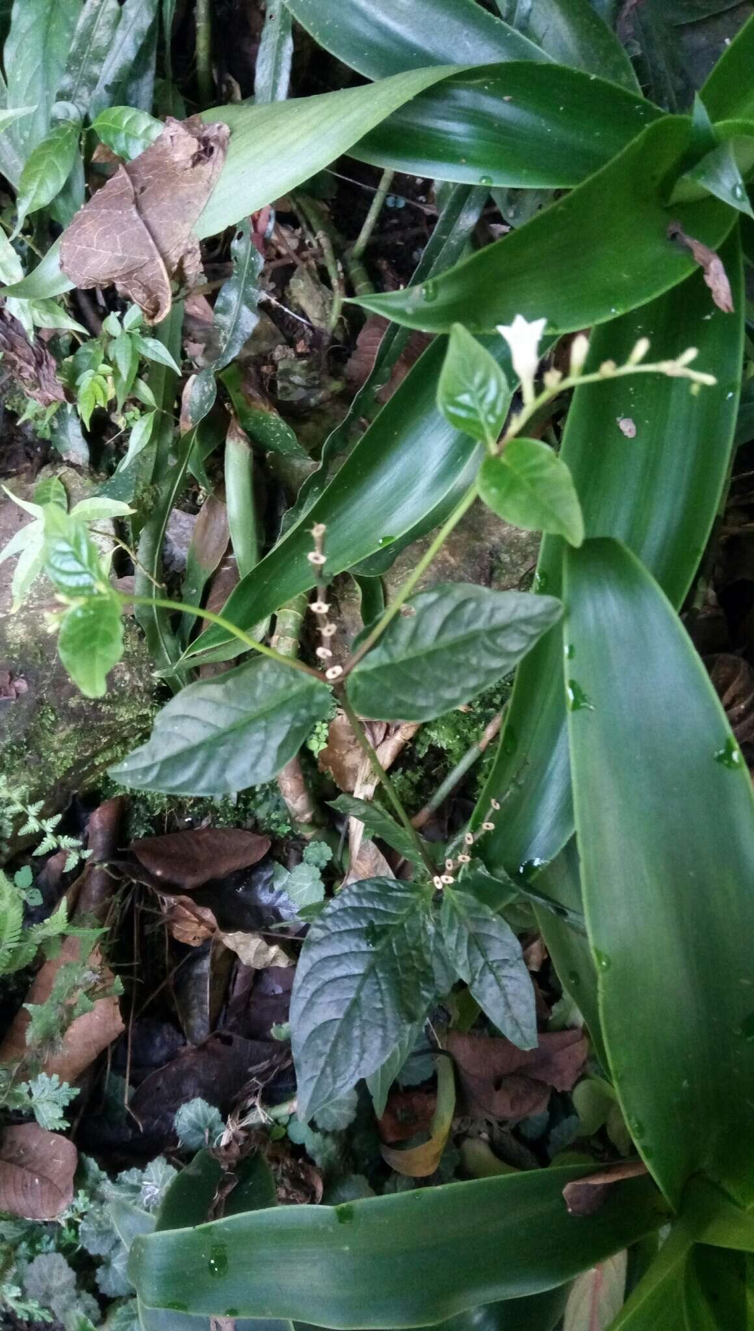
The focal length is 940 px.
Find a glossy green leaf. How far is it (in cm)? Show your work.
Position in the image: (626, 509)
Edges: (504, 865), (733, 237)
Size in the image = sqrt((733 - 504)^2 + (865 - 237)^2) = 668 px
Actual size: about 25.7 cm
Distance from the camera = focal length * actual size / size in the image = 940 * 25.7 / 668 = 36.2 cm
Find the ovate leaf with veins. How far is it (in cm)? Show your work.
Position in the image: (357, 988)
Edges: (307, 1118), (397, 881)
Size in the image = sqrt((397 - 307)^2 + (1118 - 881)^2) = 254 px
Actual size: about 9.6 cm
Distance from the camera = focal length * actual size / size in the image = 940 * 9.6 / 254 = 35.5 cm
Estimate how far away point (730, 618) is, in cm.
51.4
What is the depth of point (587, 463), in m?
0.360
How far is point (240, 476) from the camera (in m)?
0.521
